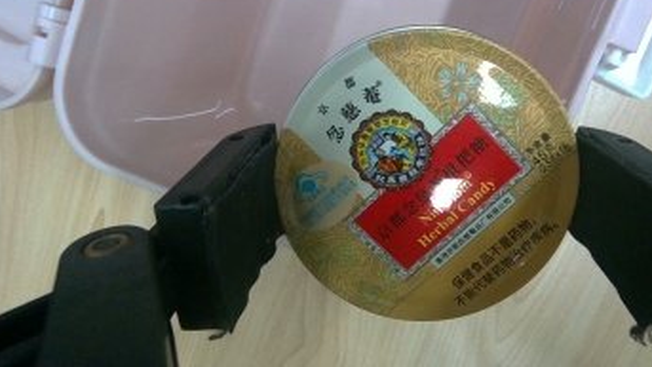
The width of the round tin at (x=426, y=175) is 6.6 centimetres.
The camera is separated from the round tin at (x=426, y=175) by 8.7 centimetres.
